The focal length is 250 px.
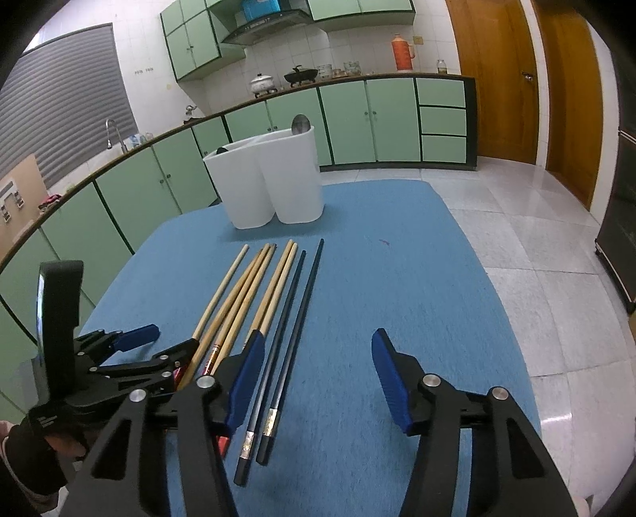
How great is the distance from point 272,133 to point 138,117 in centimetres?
225.8

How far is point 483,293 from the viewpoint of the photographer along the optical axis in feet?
0.604

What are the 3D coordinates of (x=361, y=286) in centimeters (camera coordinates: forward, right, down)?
(22.5, 4.0, 1.4)

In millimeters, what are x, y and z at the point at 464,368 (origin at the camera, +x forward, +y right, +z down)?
(141, 105, 70)

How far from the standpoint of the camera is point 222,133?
1885 mm

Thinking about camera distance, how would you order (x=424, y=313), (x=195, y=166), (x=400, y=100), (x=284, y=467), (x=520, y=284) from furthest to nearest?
1. (x=195, y=166)
2. (x=400, y=100)
3. (x=520, y=284)
4. (x=424, y=313)
5. (x=284, y=467)

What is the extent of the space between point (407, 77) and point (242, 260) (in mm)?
1825

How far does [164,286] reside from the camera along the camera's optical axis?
0.293 m

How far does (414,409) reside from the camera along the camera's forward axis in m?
0.064

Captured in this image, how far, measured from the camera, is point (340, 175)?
1.873 meters

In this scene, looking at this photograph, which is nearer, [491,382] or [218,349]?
[491,382]

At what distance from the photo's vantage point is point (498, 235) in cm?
96.8

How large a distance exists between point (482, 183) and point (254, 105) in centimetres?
193.8

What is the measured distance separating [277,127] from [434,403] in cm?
220.5

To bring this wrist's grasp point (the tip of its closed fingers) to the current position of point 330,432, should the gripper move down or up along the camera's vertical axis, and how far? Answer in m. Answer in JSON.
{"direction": "down", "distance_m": 0.067}

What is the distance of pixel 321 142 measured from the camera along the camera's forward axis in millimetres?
1837

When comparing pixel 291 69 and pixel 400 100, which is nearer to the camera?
pixel 400 100

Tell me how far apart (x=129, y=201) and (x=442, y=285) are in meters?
1.666

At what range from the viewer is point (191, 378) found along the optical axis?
0.585ft

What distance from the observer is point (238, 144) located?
319 mm

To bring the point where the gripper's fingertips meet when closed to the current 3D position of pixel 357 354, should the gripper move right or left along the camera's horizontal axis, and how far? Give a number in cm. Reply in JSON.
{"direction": "right", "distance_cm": 2.8}

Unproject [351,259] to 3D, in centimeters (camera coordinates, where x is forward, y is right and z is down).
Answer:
(25.7, 3.5, -1.2)

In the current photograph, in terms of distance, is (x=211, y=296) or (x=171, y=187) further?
(x=171, y=187)

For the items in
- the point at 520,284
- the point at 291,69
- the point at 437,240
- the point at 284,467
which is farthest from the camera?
the point at 291,69

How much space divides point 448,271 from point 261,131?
2.164 m

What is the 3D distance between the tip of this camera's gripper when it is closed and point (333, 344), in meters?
0.059

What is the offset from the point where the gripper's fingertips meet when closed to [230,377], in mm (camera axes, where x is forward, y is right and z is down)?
(-50, -33, 2)
